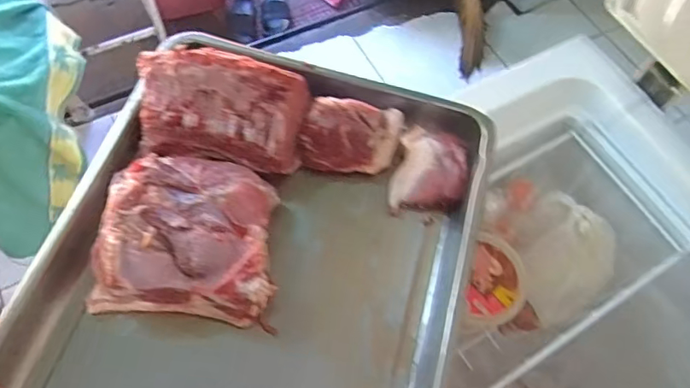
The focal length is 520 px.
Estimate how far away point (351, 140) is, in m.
0.547
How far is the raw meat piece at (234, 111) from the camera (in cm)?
55.3
